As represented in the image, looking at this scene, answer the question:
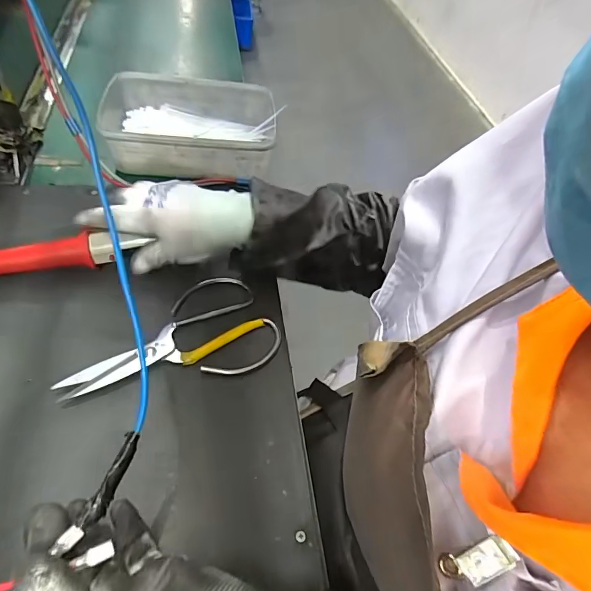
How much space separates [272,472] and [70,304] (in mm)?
254

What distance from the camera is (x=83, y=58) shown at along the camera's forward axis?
0.710 m

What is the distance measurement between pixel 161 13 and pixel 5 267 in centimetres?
82.4

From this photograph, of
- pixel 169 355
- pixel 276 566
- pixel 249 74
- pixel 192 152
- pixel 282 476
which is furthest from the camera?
pixel 249 74

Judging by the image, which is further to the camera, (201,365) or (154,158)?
(154,158)

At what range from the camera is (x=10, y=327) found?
0.372m

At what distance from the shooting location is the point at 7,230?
1.464 ft

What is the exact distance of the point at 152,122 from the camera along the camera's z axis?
582mm

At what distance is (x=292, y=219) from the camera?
0.354 meters

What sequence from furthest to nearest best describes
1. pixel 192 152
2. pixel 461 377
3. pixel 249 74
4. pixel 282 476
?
pixel 249 74, pixel 192 152, pixel 282 476, pixel 461 377

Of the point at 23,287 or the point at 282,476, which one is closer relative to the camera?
the point at 282,476

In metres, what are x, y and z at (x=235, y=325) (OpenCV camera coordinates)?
(-0.064, 0.031, 0.412)

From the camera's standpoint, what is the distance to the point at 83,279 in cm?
40.8

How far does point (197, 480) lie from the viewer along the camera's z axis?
1.050 ft

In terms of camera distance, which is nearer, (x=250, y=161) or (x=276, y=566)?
(x=276, y=566)

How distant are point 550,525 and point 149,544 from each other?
244 millimetres

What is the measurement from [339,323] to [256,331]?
0.466 meters

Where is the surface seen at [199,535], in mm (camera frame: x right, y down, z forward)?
(-73, 183, 299)

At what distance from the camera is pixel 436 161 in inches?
104.78

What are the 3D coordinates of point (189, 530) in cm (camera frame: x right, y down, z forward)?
(-8.1, 18.0, 29.9)

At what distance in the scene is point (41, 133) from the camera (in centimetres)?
54.9

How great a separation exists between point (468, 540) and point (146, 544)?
0.678ft

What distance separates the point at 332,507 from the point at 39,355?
0.964 feet
